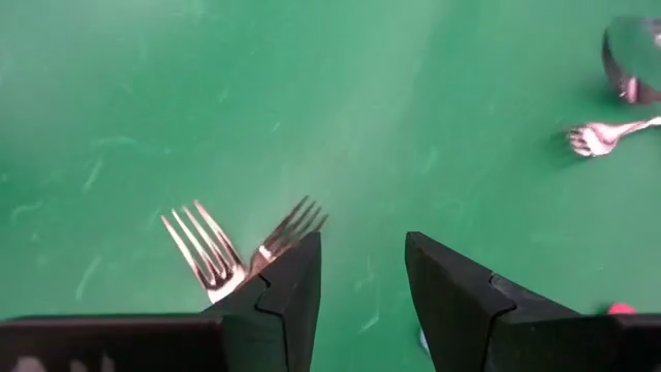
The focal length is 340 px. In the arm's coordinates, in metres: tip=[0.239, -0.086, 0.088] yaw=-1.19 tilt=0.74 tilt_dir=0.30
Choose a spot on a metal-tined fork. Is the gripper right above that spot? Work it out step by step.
Metal-tined fork: pixel (223, 275)
Spot straight below the gripper: (339, 283)
Gap right in the picture ~ -0.069 m
Gap up in the picture ~ 0.004 m
Picture right, in the arm's axes = (cos(yaw), sin(yaw)) = (cos(-1.19), sin(-1.19)) = (0.372, -0.928)
Picture up, in the arm's axes = (-sin(yaw), cos(yaw)) = (0.928, 0.372)
Move = gap right * picture right + gap up * picture up = -0.069 * (0.372, -0.928) + 0.004 * (0.928, 0.372) = (-0.022, 0.066) m
Target = tip + move = (0.239, -0.086) + (-0.022, 0.066) = (0.217, -0.020) m
Distance to move = sqrt((-0.022)**2 + 0.066**2) = 0.070 m
Lined up (within 0.02 m)? 0.070 >= 0.02, so no
